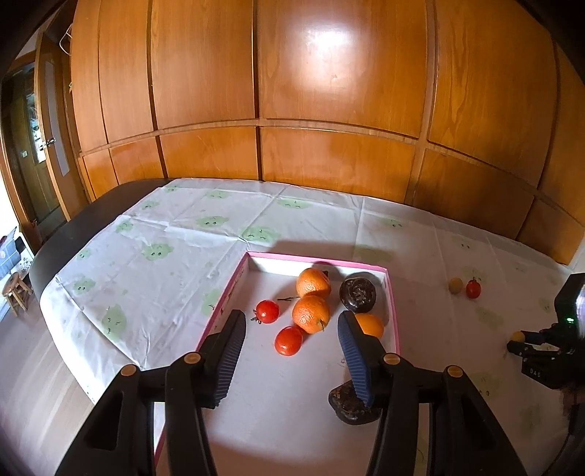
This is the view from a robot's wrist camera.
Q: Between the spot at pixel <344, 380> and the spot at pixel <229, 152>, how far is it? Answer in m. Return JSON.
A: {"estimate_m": 0.575}
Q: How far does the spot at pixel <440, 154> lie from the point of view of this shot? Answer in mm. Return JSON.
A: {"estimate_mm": 379}
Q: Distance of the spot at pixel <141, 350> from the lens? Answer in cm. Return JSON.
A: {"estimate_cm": 20.2}
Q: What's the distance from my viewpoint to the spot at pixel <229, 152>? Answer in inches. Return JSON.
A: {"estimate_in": 21.4}
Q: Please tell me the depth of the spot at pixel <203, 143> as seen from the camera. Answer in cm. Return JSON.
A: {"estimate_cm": 54.7}
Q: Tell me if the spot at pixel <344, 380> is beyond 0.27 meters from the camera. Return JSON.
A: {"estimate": false}
